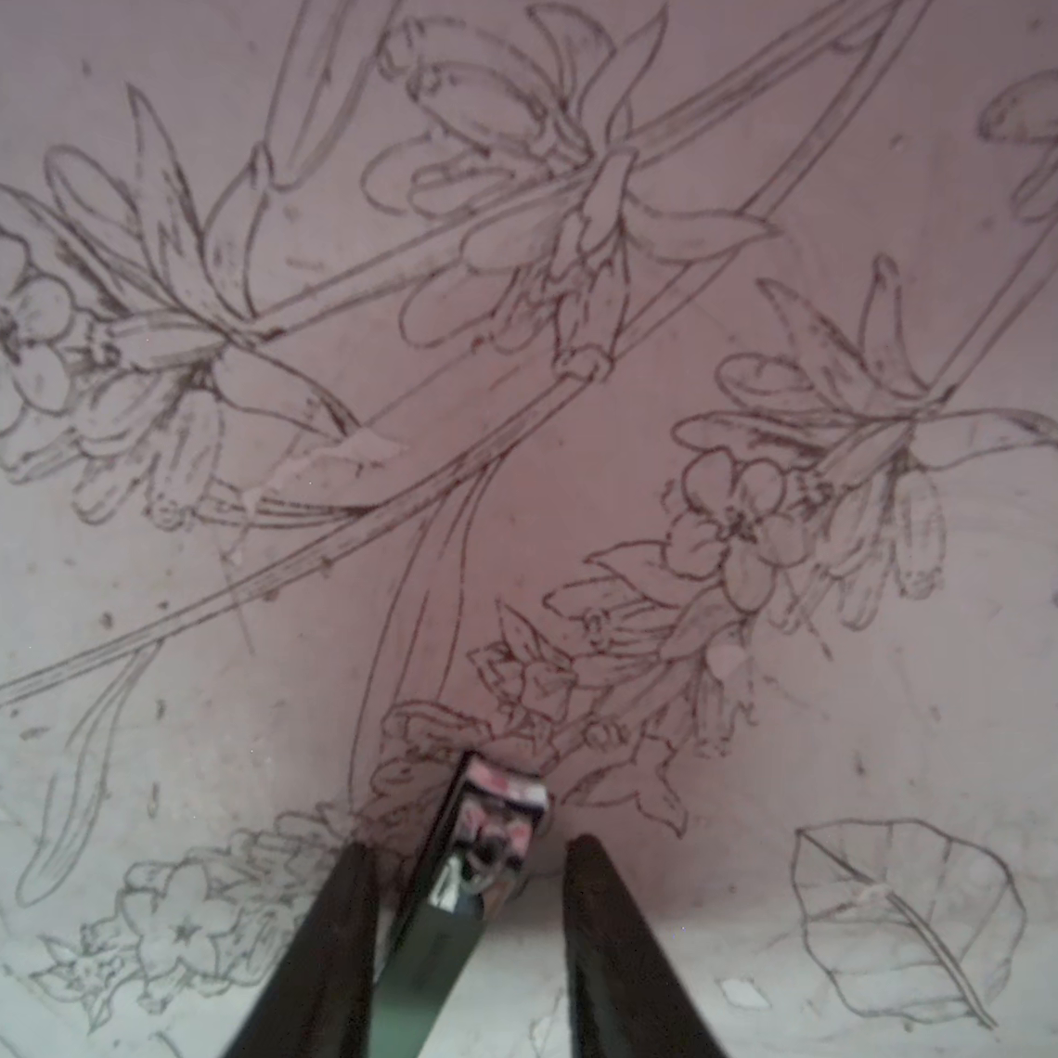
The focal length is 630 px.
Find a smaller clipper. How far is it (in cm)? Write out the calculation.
Location: (496, 805)
Endpoints: (402, 902), (480, 937)
Span in pixels = √((480 − 402)² + (937 − 902)²) = 85 px
Real span ≈ 1.2 cm
Distance from the camera = focal length × real span ÷ span in pixels = 630 × 1.2 ÷ 85 = 8.9 cm
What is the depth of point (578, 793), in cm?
9.6
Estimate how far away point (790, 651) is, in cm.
9.3
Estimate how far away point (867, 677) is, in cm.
9.4
